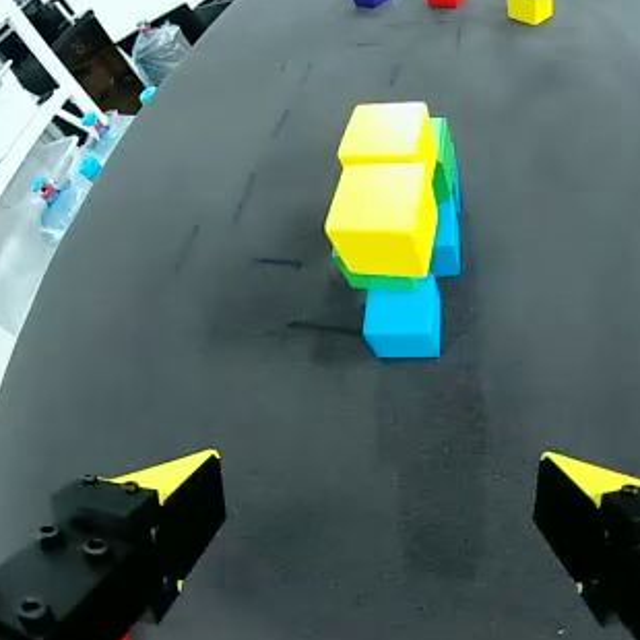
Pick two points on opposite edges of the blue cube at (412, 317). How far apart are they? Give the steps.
Real size ≈ 3.2 cm
Opposite edges: (366, 317), (440, 317)
Apparent size = 440 - 366 = 74 px
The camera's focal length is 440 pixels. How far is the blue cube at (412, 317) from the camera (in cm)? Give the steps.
Distance from the camera = focal length · real size / apparent size = 440 · 3.2 / 74 = 19.0 cm
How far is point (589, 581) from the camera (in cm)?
6.6
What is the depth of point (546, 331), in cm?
19.8
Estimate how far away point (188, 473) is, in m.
0.089
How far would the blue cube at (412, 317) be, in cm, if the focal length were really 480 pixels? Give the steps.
Distance from the camera = focal length · real size / apparent size = 480 · 3.2 / 74 = 20.8 cm
